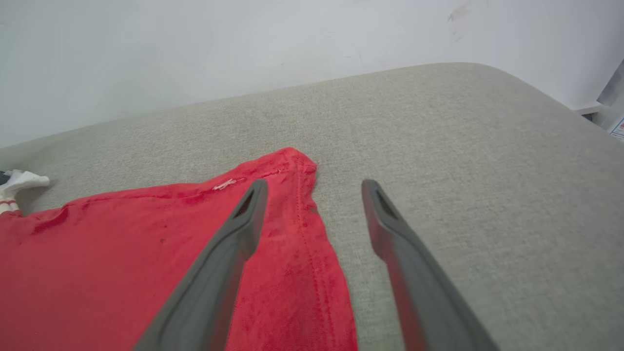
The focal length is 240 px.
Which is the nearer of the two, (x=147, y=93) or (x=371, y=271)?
(x=371, y=271)

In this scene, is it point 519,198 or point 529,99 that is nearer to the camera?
point 519,198

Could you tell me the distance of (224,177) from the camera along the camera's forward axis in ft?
0.63

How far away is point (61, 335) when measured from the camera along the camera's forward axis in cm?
13.2

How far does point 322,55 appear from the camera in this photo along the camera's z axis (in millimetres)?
492

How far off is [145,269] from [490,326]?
20.4cm

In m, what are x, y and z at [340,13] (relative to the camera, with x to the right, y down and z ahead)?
(0.057, -0.303, 0.445)

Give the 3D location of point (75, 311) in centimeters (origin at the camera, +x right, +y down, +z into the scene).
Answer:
(-14.9, 8.7, 14.2)

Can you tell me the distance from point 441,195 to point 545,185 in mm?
79

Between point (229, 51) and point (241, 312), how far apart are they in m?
0.48

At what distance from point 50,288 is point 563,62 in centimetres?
96.9

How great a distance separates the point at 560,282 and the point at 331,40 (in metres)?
0.49

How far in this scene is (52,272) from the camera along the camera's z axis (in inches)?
6.41

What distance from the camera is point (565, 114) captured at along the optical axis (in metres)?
0.24

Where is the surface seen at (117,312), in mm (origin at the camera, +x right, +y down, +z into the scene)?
(-117, 84, 139)

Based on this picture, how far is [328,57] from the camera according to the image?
0.50 metres

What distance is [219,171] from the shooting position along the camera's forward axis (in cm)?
22.2

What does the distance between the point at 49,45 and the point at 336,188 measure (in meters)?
0.62

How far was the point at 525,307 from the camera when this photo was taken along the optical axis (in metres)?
0.12

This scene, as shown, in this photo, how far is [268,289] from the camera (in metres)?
0.13

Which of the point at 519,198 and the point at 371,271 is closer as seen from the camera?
the point at 371,271

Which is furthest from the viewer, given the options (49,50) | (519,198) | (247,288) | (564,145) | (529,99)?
(49,50)

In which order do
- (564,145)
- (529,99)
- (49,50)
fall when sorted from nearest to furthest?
(564,145) → (529,99) → (49,50)
